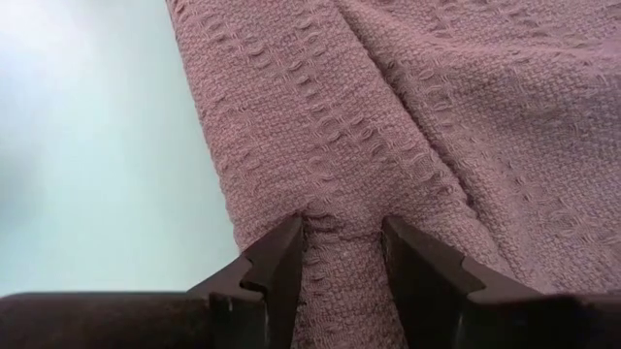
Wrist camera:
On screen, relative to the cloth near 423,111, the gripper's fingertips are lower.
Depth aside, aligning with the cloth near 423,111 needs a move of 0.04 meters right and 0.04 meters up.
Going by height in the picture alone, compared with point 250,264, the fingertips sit higher.
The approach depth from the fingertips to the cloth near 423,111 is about 0.03 meters.
